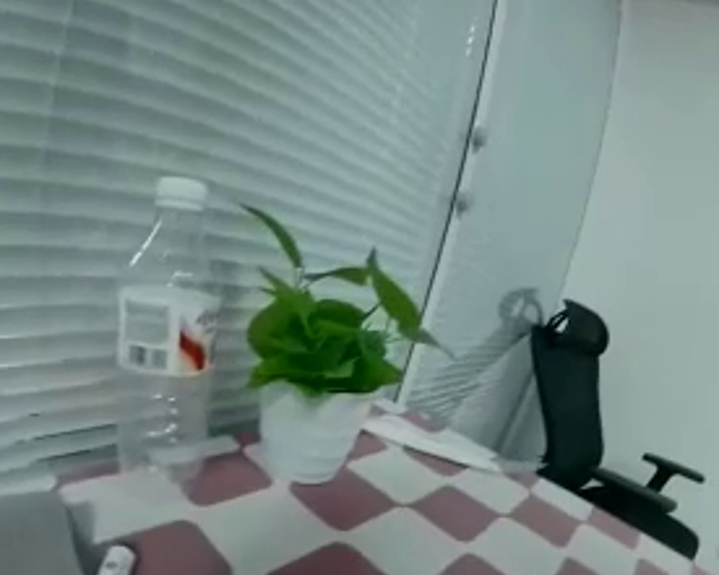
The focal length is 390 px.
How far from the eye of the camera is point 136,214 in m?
0.30

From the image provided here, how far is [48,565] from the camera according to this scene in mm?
138

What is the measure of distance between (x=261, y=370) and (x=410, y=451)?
25.1 cm

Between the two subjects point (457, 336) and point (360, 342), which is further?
point (457, 336)

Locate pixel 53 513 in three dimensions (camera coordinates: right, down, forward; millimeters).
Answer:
(-204, 139, 180)

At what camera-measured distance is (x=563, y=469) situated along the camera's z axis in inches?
44.25

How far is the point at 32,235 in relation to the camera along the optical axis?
0.23m

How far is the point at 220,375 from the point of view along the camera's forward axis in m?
0.39

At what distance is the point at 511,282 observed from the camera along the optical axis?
105.6 cm

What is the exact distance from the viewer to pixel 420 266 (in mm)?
658

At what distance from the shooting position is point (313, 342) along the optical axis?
31.2 cm

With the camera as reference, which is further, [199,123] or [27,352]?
[199,123]

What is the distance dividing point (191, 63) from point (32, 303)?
23.1 centimetres

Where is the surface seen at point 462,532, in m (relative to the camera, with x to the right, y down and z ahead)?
(0.100, 0.208, 0.302)

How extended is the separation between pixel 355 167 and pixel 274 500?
1.257 feet

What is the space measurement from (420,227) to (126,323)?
48.6 cm

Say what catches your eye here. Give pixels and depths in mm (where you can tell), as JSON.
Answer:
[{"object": "water bottle", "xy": [165, 360]}, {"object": "office chair", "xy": [595, 425], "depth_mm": 1380}]

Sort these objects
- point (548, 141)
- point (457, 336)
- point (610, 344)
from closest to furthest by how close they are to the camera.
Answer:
point (457, 336) → point (548, 141) → point (610, 344)
